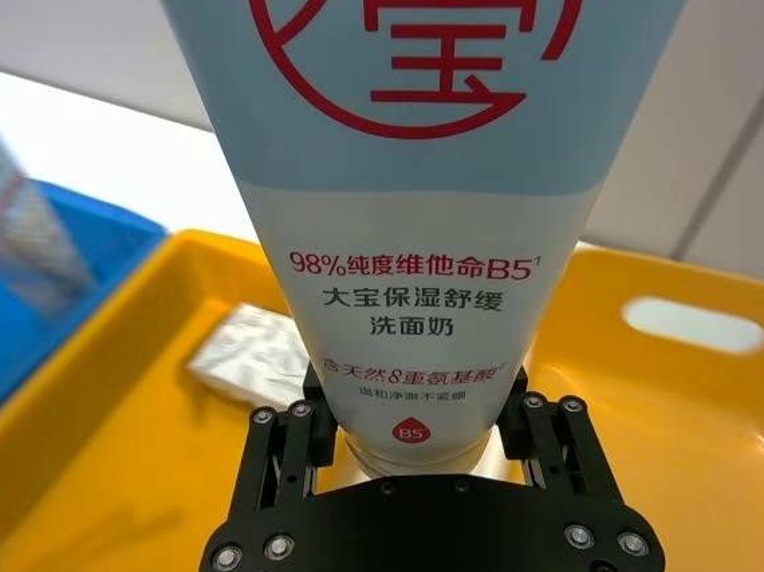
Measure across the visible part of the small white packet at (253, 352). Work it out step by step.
Actual size ≈ 6.4 cm
Edge pixels: (238, 399), (268, 311)
Apparent size = √((268 − 238)² + (399 − 311)²) = 93 px
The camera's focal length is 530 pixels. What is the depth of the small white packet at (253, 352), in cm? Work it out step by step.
Depth = focal length × actual size ÷ apparent size = 530 × 6.4 ÷ 93 = 36.5 cm
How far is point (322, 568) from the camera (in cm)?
10.0
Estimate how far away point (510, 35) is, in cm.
6.4
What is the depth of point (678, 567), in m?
0.31
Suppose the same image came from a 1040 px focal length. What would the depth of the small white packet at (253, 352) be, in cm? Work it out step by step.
Depth = focal length × actual size ÷ apparent size = 1040 × 6.4 ÷ 93 = 71.6 cm
